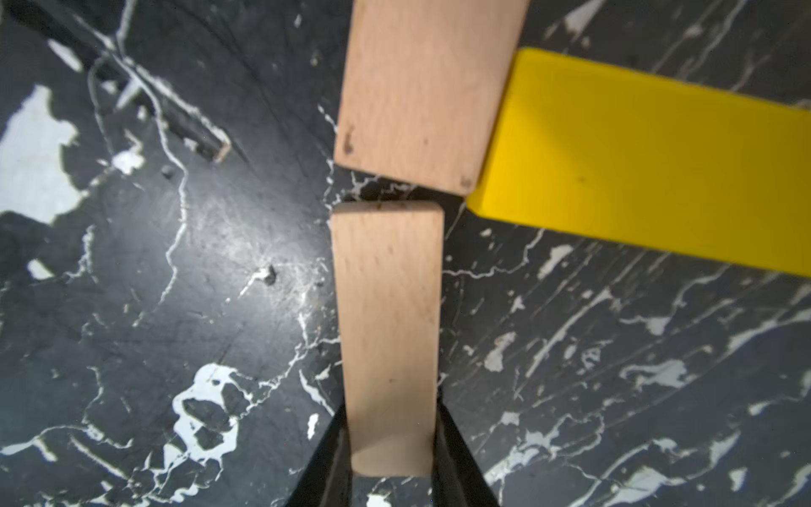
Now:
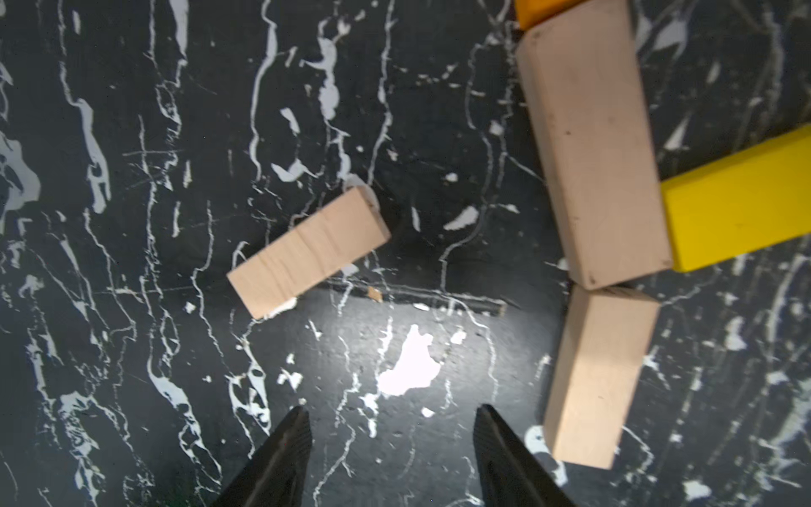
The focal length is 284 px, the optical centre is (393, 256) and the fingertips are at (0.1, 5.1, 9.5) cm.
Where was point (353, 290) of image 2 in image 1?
out of view
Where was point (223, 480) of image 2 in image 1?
out of view
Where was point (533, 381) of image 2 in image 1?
[233, 298]
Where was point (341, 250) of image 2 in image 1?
out of view
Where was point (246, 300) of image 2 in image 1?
out of view
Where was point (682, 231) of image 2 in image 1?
[507, 138]
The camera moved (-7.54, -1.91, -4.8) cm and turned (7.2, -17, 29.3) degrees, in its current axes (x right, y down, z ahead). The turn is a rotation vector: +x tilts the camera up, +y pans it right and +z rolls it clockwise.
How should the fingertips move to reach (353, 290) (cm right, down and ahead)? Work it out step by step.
In image 1: out of view, so can't triangulate
Depth ≈ 14.0 cm
Right of the camera ≈ -2.0 cm
Down from the camera ≈ 1.5 cm
Offset = (right, down, depth) − fingertips = (-2.0, 1.5, 14.0) − (0.1, 5.1, 9.5) = (-2.1, -3.6, 4.5) cm
Between the fingers? no
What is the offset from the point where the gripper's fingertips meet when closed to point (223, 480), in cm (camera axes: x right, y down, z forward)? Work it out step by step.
In image 1: out of view, so can't triangulate
Depth ≈ 18.3 cm
Right of the camera ≈ -11.0 cm
Down from the camera ≈ 13.5 cm
Offset = (right, down, depth) − fingertips = (-11.0, 13.5, 18.3) − (0.1, 5.1, 9.5) = (-11.1, 8.4, 8.8) cm
Between the fingers? no
